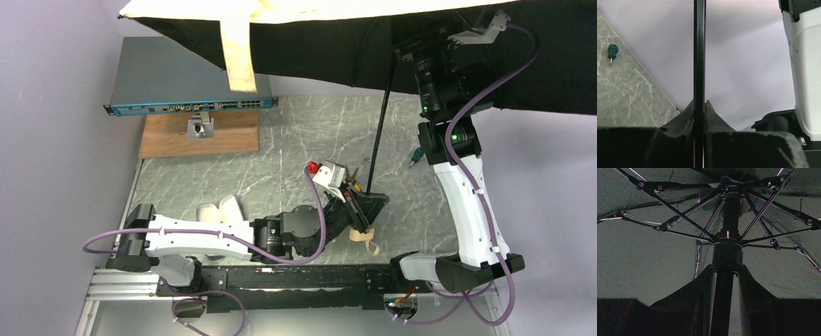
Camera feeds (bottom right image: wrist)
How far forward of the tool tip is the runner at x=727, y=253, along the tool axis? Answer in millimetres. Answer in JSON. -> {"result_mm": 11}
